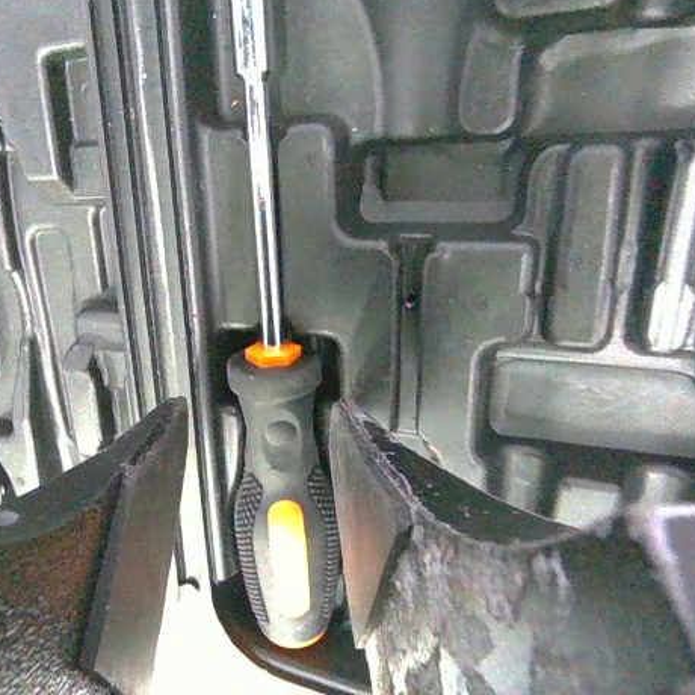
Query: Tell me the gap between the fingertips and the screwdriver. Give it in inches.
Result: It's 1.3 inches.
